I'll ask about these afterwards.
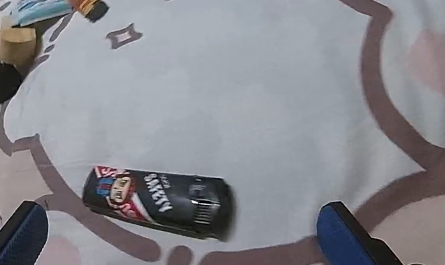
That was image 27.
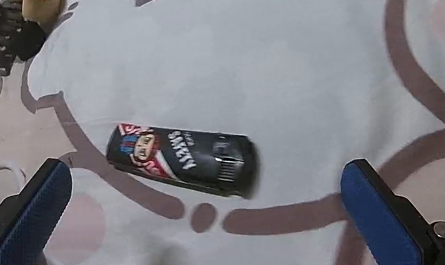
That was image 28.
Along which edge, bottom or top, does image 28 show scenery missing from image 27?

bottom

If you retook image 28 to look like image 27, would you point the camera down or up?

up

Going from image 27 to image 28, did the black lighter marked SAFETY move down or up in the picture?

up

